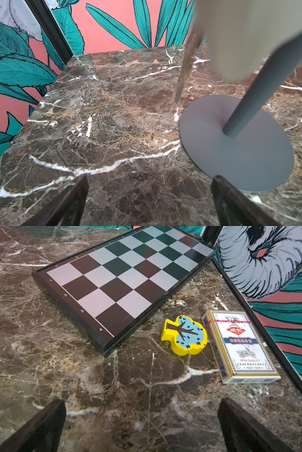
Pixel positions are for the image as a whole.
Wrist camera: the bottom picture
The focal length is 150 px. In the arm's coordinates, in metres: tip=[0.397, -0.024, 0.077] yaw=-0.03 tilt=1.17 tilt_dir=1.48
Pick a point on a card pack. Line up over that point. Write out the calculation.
Card pack: pixel (240, 344)
Going straight down, the gripper lands at: (131, 424)
Gap right in the image ≈ 0.132 m
Gap up in the image ≈ 0.079 m
Image right, in the arm's axes = (cos(yaw), sin(yaw)) = (cos(-0.03), sin(-0.03)) = (1.000, -0.030)
Image up, in the arm's axes = (-sin(yaw), cos(yaw)) = (0.030, 1.000)
Move = gap right × image right + gap up × image up = 0.132 × (1.000, -0.030) + 0.079 × (0.030, 1.000) = (0.134, 0.075) m
Goal = tip + move = (0.397, -0.024) + (0.134, 0.075) = (0.531, 0.051) m
Distance to move = √(0.134² + 0.075²) = 0.154 m
Lined up already (within 0.02 m)? 0.154 ≥ 0.02, so no
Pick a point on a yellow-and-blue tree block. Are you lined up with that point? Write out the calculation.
Yellow-and-blue tree block: pixel (184, 335)
Going straight down, the gripper lands at: (131, 424)
Gap right in the image ≈ 0.061 m
Gap up in the image ≈ 0.087 m
Image right, in the arm's axes = (cos(yaw), sin(yaw)) = (cos(-0.03), sin(-0.03)) = (1.000, -0.030)
Image up, in the arm's axes = (-sin(yaw), cos(yaw)) = (0.030, 1.000)
Move = gap right × image right + gap up × image up = 0.061 × (1.000, -0.030) + 0.087 × (0.030, 1.000) = (0.064, 0.085) m
Goal = tip + move = (0.397, -0.024) + (0.064, 0.085) = (0.461, 0.061) m
Distance to move = √(0.064² + 0.085²) = 0.106 m
Lined up (within 0.02 m)? 0.106 ≥ 0.02, so no
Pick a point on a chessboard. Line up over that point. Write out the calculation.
Chessboard: pixel (129, 278)
Going straight down, the gripper lands at: (131, 424)
Gap right in the image ≈ -0.013 m
Gap up in the image ≈ 0.158 m
Image right, in the arm's axes = (cos(yaw), sin(yaw)) = (cos(-0.03), sin(-0.03)) = (1.000, -0.030)
Image up, in the arm's axes = (-sin(yaw), cos(yaw)) = (0.030, 1.000)
Move = gap right × image right + gap up × image up = -0.013 × (1.000, -0.030) + 0.158 × (0.030, 1.000) = (-0.008, 0.158) m
Goal = tip + move = (0.397, -0.024) + (-0.008, 0.158) = (0.389, 0.134) m
Distance to move = √((-0.008)² + 0.158²) = 0.158 m
Lined up already (within 0.02 m)? 0.158 ≥ 0.02, so no
